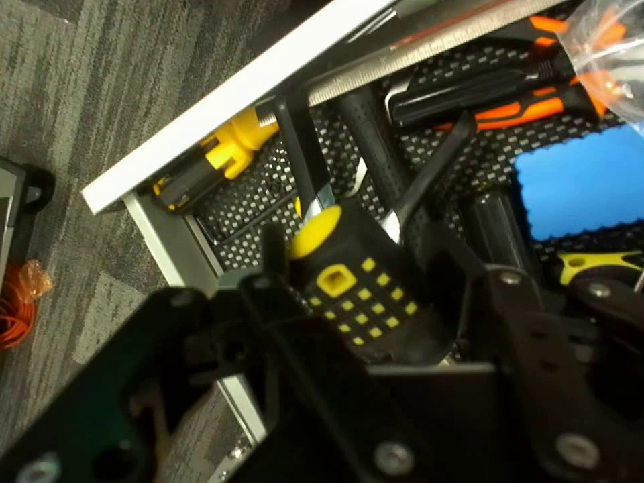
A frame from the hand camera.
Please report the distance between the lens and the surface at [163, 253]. Roughly 320 mm.
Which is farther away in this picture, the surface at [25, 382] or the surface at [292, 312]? Farther: the surface at [25, 382]
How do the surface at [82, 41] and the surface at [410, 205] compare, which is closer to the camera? The surface at [410, 205], it seems.
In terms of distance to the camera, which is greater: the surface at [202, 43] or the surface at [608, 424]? It's the surface at [202, 43].
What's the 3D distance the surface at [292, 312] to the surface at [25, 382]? About 1777 mm.
